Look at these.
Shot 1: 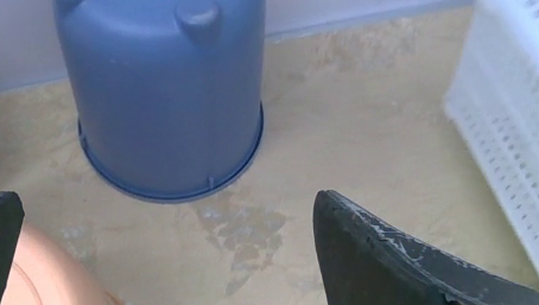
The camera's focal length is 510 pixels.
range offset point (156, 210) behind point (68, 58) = 0.15 m
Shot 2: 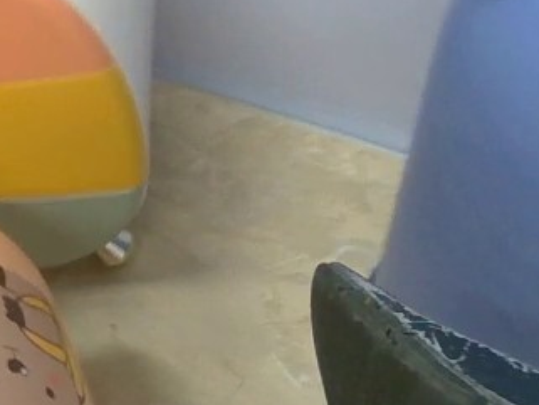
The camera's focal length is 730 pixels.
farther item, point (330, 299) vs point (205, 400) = point (205, 400)
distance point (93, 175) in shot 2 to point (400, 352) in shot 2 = 0.26 m
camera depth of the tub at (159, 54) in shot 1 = 0.41 m
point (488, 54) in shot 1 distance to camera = 0.44 m
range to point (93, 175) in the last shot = 0.34 m
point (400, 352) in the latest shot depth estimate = 0.11 m
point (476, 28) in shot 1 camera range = 0.44 m
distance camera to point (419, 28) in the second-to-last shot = 0.80 m
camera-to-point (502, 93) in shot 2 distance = 0.19 m
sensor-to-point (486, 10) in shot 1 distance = 0.42 m
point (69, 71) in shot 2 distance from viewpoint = 0.29 m
